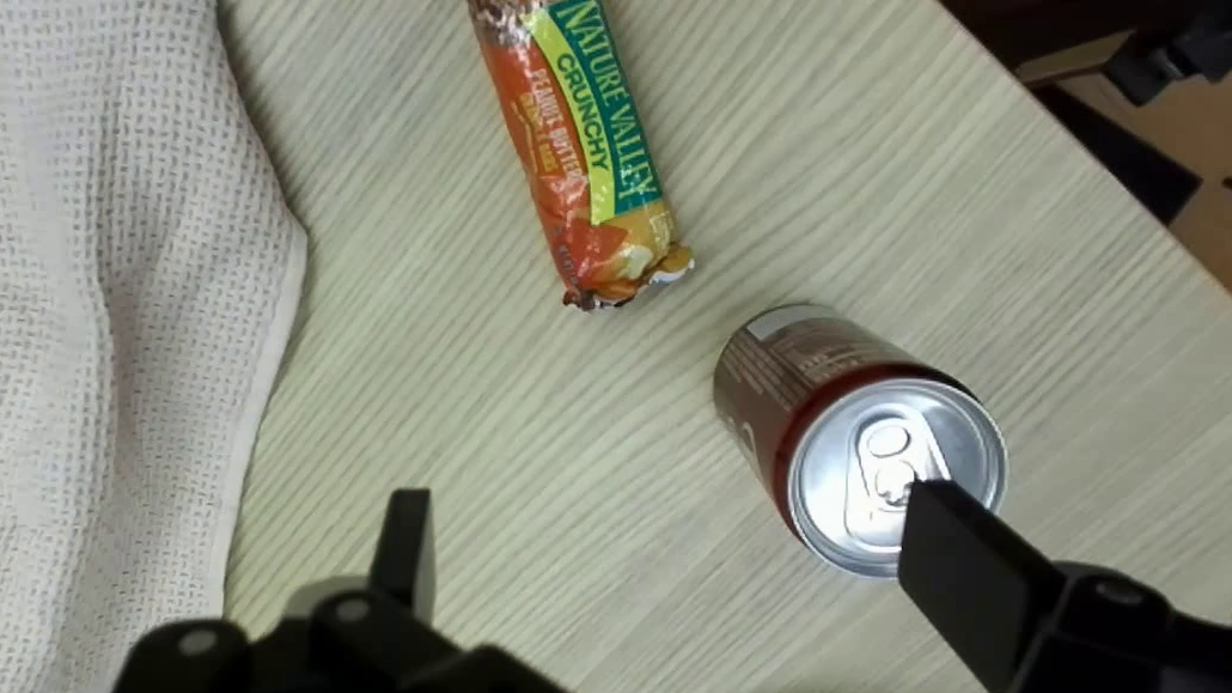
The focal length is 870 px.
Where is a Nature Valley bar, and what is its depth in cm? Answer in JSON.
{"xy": [586, 145], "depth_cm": 27.3}
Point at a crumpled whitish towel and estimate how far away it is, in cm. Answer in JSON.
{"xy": [6, 359], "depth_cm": 30.2}
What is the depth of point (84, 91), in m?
0.278
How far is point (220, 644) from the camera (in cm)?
10.6
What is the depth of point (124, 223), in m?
0.285
